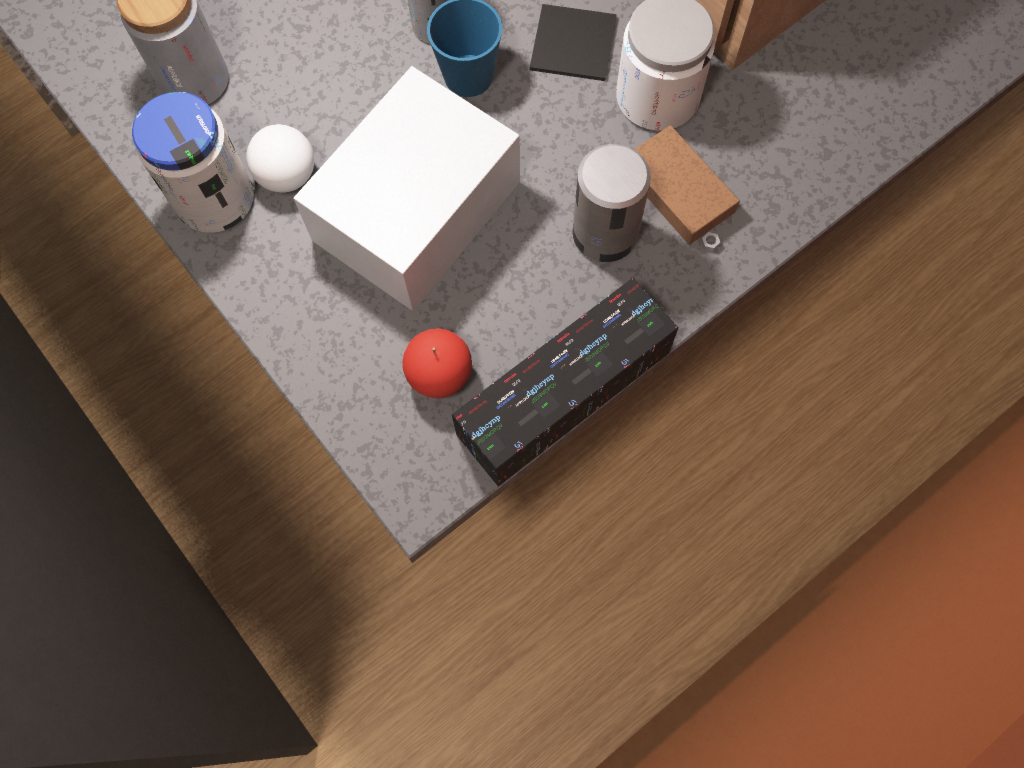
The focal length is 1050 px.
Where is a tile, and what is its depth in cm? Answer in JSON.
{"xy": [573, 42], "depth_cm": 112.7}
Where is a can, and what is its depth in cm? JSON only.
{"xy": [610, 202], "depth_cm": 93.8}
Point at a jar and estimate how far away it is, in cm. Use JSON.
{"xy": [664, 62], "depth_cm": 99.1}
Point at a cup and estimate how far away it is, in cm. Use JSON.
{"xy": [465, 39], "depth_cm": 110.6}
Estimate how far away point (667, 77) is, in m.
1.006
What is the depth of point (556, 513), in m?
1.634
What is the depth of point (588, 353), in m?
0.948
